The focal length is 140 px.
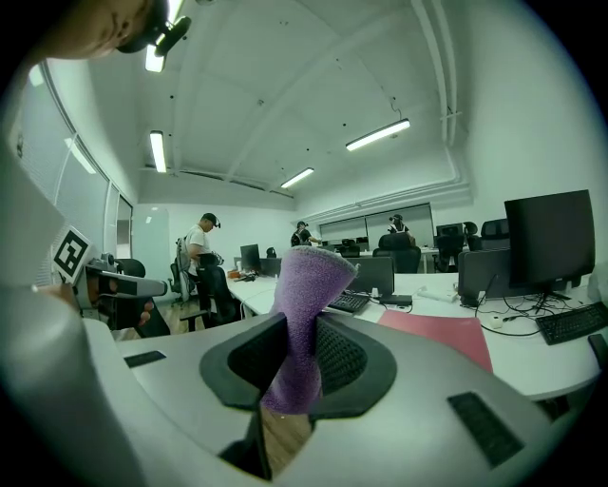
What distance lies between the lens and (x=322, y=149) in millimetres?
3191

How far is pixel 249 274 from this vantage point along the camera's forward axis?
81.08 inches

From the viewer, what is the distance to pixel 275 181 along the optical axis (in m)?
4.627

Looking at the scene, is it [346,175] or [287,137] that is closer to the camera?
[287,137]

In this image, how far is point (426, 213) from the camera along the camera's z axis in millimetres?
2834

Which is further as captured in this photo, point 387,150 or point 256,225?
point 256,225

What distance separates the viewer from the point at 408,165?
260.2 cm

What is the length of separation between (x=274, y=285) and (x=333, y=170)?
3.927 metres

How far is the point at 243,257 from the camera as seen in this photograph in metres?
2.165

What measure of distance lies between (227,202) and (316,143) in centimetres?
297.3

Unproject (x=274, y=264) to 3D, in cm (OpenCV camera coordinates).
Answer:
(-35.5, 30.0, 176.4)

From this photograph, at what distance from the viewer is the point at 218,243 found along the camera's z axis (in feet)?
11.895

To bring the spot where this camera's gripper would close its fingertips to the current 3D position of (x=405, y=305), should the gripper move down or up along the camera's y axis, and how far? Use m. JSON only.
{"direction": "down", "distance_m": 0.297}

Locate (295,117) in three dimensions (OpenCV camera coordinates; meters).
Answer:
(-0.123, -2.323, 2.221)

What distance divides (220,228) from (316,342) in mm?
4313

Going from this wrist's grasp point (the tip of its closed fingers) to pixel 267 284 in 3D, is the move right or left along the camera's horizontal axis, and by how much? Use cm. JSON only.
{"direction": "left", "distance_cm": 36.8}

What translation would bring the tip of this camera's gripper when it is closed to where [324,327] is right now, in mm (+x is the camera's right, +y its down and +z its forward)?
(21, 4, -21)

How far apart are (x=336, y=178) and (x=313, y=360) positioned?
4650 millimetres

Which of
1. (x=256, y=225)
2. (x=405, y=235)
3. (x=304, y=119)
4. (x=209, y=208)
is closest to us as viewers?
(x=405, y=235)

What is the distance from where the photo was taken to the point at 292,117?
7.247 feet

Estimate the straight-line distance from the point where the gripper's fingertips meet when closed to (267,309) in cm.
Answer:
86.2

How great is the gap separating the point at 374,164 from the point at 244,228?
4.087 meters

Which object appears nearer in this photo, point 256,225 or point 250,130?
point 250,130

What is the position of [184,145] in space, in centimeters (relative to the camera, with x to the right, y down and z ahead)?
(-264.6, -215.5, 233.1)

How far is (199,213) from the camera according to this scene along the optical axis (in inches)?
131.95

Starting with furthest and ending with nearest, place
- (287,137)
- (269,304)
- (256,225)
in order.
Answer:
1. (256,225)
2. (287,137)
3. (269,304)

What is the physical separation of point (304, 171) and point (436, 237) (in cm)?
340.0
